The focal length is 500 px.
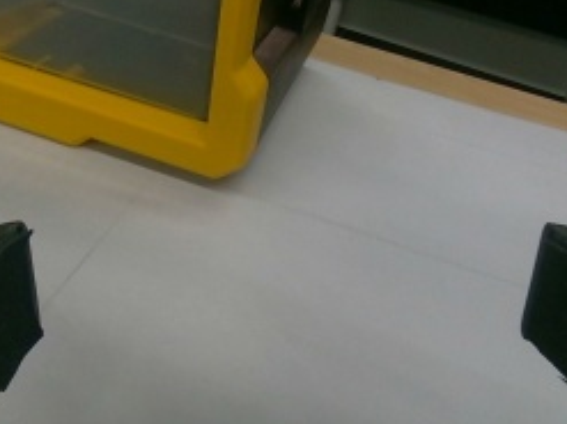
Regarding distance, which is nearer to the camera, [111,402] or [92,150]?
[111,402]

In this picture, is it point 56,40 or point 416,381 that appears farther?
point 56,40

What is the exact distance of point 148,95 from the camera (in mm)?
202

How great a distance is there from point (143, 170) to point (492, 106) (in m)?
0.26

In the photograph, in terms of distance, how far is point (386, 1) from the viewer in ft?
4.65

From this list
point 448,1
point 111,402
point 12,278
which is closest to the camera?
point 12,278

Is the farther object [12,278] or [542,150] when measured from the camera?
[542,150]

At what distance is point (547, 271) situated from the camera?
89 mm

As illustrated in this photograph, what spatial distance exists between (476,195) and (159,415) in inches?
7.20

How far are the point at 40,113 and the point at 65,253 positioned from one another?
0.07 metres

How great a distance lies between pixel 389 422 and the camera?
0.15m

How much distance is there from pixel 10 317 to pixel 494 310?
0.572 feet

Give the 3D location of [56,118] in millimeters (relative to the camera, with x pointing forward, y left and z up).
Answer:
(206, 97, 40)

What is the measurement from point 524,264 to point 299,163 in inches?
4.20

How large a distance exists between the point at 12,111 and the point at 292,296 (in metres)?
0.15

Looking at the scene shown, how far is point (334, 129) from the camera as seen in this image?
0.892ft

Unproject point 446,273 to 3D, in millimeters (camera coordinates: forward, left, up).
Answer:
(205, -64, -25)

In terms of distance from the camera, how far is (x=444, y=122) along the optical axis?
0.985 ft

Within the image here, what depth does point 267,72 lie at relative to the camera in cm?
19.2

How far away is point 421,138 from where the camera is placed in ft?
0.93

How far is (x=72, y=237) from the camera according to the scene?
0.585ft

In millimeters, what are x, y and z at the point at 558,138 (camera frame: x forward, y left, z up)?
(311, -162, 43)

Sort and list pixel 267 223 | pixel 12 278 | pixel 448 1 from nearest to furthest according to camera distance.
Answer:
pixel 12 278 → pixel 267 223 → pixel 448 1
